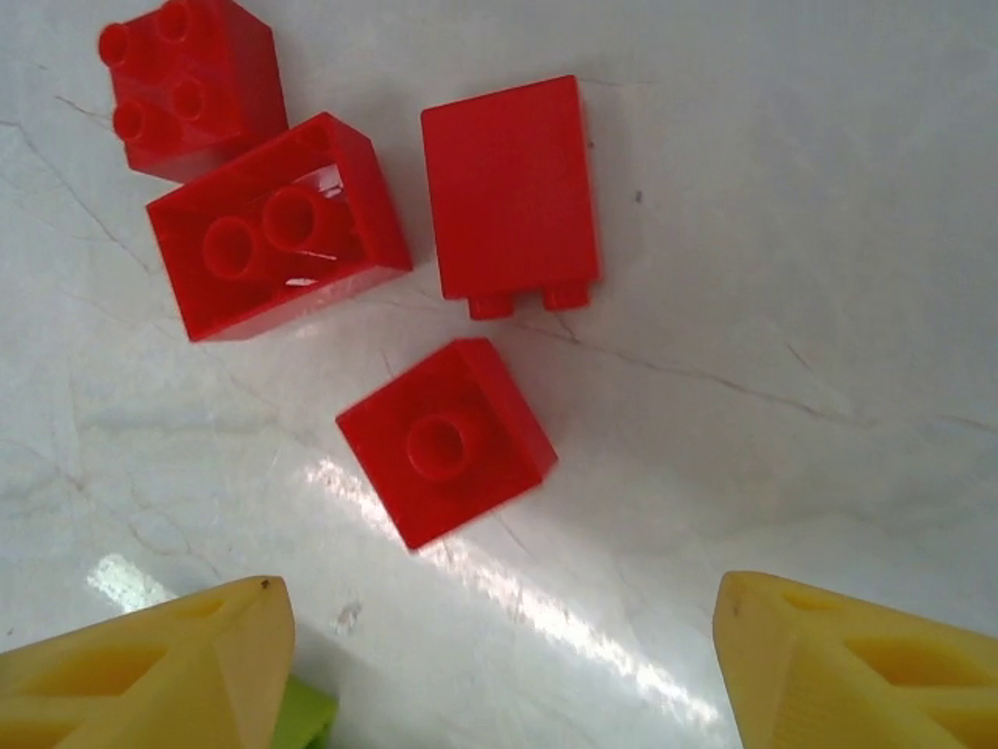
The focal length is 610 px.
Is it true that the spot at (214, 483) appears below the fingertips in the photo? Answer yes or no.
No

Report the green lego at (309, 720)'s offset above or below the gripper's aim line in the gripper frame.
7.0 cm down

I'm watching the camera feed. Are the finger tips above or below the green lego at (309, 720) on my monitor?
Above

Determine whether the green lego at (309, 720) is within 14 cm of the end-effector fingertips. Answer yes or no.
Yes

